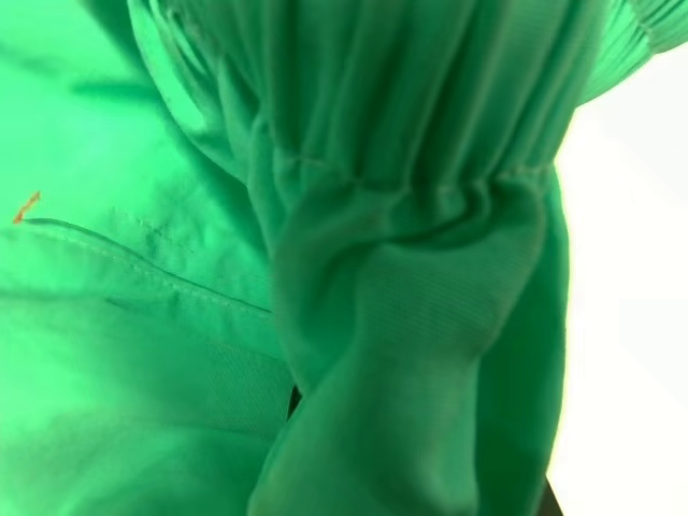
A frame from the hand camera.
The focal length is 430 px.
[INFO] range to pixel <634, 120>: 25.7 cm
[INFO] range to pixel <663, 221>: 26.7 cm
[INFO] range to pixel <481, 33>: 10.2 cm
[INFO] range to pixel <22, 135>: 13.1 cm
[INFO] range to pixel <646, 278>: 25.5 cm
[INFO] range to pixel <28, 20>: 13.4 cm
